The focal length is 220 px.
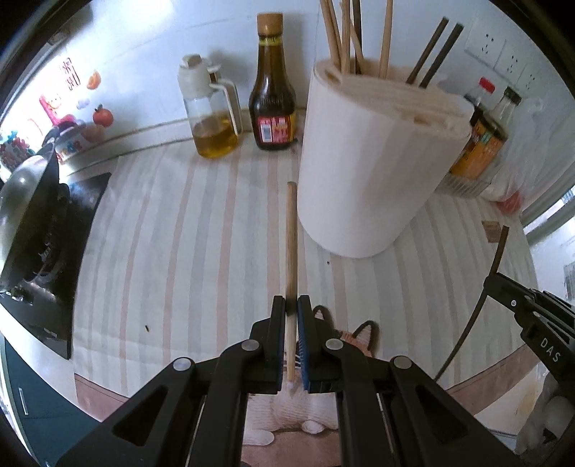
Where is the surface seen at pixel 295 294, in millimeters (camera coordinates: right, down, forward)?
(4, 28, 125)

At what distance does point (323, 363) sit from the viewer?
74 millimetres

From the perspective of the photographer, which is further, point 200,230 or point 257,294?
point 200,230

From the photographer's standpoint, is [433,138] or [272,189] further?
[272,189]

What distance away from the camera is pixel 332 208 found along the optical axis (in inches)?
8.21

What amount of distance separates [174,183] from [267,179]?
16.3 cm

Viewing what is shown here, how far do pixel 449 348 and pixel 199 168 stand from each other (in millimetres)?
489

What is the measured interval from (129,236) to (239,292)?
8.42 inches

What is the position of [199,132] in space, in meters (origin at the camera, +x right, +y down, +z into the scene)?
(-0.143, -0.180, 0.300)

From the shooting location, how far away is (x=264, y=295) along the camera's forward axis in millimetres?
262

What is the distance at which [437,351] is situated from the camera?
0.23 metres

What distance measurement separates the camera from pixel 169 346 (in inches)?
9.09

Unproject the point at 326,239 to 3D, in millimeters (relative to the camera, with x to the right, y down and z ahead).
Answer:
(44, -7, 259)

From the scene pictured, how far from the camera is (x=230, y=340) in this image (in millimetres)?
239

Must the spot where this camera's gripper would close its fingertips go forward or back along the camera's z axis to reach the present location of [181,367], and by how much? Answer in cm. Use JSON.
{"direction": "back", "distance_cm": 6.9}

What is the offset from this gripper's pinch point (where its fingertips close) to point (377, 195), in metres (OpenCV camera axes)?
(0.072, -0.074, 0.034)

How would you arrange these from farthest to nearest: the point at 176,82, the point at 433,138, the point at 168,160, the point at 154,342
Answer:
1. the point at 168,160
2. the point at 176,82
3. the point at 154,342
4. the point at 433,138

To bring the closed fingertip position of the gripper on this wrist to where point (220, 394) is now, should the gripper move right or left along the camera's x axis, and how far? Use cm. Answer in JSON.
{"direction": "left", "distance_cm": 2.0}

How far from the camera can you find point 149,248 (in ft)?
0.93

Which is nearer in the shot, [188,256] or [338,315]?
[338,315]

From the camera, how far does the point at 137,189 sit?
1.078 feet

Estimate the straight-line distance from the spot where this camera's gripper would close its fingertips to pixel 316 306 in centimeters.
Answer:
13.7

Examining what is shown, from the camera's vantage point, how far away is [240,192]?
1.055ft

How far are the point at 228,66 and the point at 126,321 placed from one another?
0.42m

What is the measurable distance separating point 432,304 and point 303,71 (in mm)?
407

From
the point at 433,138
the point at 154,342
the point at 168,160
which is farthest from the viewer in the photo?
the point at 168,160

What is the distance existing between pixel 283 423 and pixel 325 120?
30.7cm
